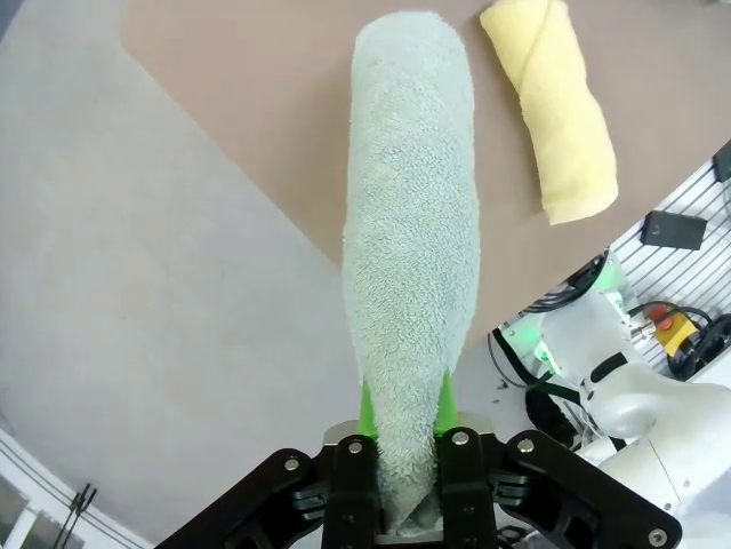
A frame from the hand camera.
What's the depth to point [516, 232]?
Approx. 45.5 cm.

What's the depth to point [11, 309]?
Approx. 164.9 cm.

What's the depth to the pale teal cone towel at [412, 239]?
Approx. 14.2 cm.

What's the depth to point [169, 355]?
Approx. 168.9 cm.

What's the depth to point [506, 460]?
Approx. 10.0 cm.

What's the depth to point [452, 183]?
Approx. 15.1 cm.

